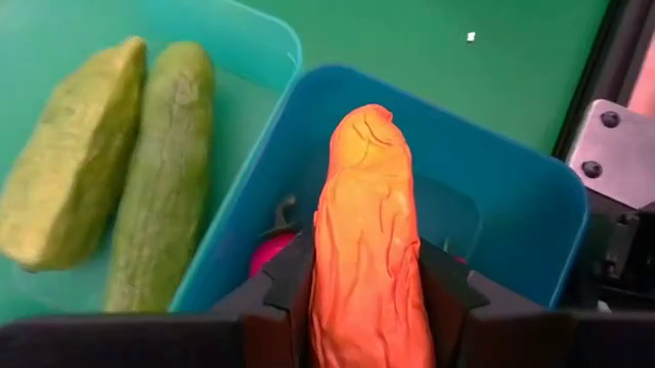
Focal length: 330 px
**Question:** what is distance between point (347,276) and point (494,218)
(A) 2 inches
(B) 3 inches
(C) 6 inches
(D) 1 inch
**Answer:** C

**Question:** what is distance between point (239,190) and point (132,277)
I need it in inches. Round it.
**Answer:** 3 inches

**Question:** what is distance between point (383,351) and point (60,245)
(A) 3 inches
(B) 7 inches
**Answer:** B

